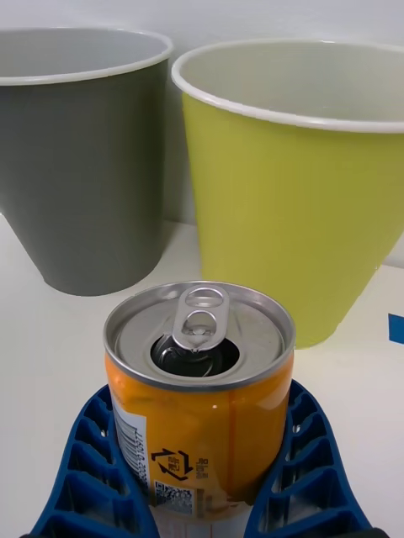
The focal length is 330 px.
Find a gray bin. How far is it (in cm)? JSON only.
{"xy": [82, 137], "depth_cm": 23.8}
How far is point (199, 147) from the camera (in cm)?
21.0
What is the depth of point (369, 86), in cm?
28.8
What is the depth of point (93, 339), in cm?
33.3
